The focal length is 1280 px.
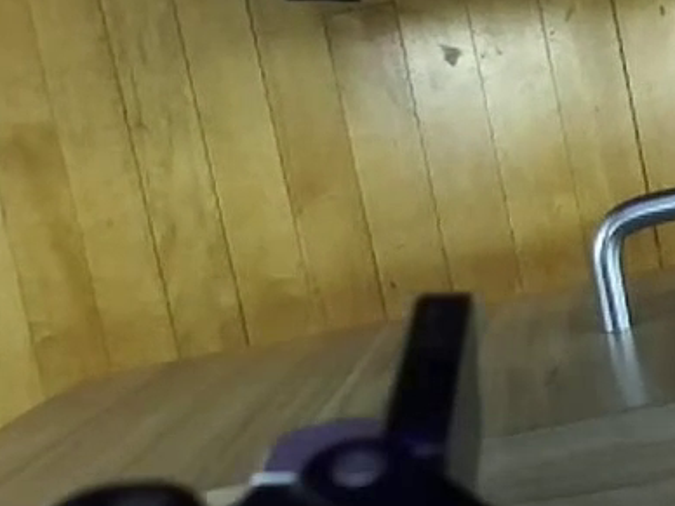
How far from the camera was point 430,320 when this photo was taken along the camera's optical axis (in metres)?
0.148

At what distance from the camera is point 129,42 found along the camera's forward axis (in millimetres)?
1042

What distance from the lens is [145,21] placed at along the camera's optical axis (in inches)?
40.85

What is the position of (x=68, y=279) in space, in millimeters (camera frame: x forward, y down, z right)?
(1071, 20, -207)

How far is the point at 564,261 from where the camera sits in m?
0.995

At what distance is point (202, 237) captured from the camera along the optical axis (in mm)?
1046

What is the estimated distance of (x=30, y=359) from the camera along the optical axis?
108.4cm

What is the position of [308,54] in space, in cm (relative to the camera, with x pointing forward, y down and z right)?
(101.3, -15.5, -2.0)

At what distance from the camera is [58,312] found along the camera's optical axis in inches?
42.34

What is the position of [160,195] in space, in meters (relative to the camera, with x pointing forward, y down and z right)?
(1.049, -0.046, -0.134)

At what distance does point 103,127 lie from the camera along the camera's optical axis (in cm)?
105.3

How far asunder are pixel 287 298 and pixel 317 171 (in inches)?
4.10

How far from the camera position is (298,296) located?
1037mm
